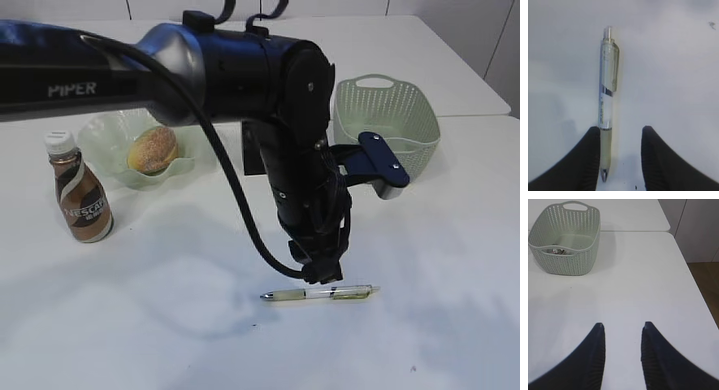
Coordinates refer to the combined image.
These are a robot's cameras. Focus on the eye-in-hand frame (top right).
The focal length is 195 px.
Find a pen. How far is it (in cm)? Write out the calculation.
Location: (606, 103)
Edge pixels: (605, 181), (610, 27)
Span in pixels = sqrt((610 - 605)^2 + (181 - 27)^2) = 154 px
True span ≈ 14.9 cm
Distance from the camera = focal length * true span / span in pixels = 195 * 14.9 / 154 = 18.9 cm
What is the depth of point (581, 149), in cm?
8.9
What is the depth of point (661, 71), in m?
0.188
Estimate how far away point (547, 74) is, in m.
0.186
